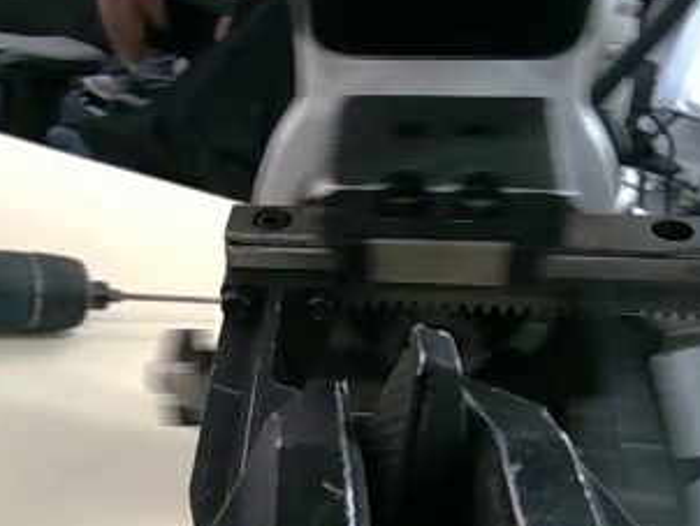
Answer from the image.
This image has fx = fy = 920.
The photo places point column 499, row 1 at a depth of 14 centimetres.
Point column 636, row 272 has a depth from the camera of 13 centimetres.
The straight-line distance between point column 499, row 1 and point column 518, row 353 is 5 centimetres.
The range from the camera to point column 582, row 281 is 13 centimetres.
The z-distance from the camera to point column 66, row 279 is 44 centimetres.
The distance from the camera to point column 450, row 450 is 8 centimetres.
